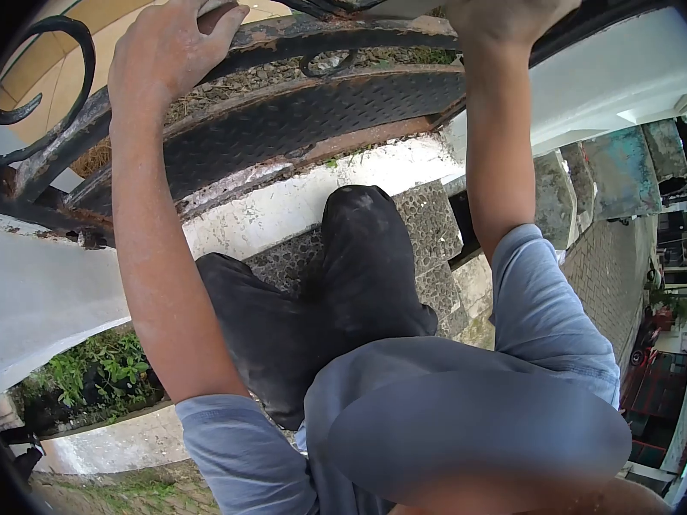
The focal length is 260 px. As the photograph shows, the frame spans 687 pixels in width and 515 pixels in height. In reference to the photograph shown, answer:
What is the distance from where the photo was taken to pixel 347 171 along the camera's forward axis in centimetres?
62.8

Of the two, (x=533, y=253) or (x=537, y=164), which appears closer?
(x=533, y=253)

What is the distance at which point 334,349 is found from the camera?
461 millimetres

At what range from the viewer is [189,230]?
0.518 m

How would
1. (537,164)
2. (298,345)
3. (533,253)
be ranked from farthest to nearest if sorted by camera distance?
(537,164) → (298,345) → (533,253)

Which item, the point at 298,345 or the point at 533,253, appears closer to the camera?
the point at 533,253

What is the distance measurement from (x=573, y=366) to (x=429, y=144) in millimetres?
707

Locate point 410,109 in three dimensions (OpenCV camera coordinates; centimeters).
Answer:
(14.2, -32.1, 49.3)

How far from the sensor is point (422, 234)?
792 mm

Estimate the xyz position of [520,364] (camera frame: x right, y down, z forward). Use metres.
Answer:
(0.174, 0.107, 0.202)

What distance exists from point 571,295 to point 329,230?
421 millimetres

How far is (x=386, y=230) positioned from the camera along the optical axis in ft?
1.615

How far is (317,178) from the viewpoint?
1.993 ft

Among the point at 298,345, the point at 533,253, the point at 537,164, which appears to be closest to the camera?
the point at 533,253

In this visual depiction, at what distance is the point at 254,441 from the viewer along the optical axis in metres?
0.163

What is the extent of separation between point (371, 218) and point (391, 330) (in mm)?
219

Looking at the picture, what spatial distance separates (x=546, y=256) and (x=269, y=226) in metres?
0.521

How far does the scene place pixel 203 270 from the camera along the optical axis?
0.423m

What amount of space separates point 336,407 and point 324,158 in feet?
1.766

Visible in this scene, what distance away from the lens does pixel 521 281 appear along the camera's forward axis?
224 millimetres

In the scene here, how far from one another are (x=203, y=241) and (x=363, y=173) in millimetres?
418

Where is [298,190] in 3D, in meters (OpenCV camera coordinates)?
(-0.106, -0.154, 0.592)
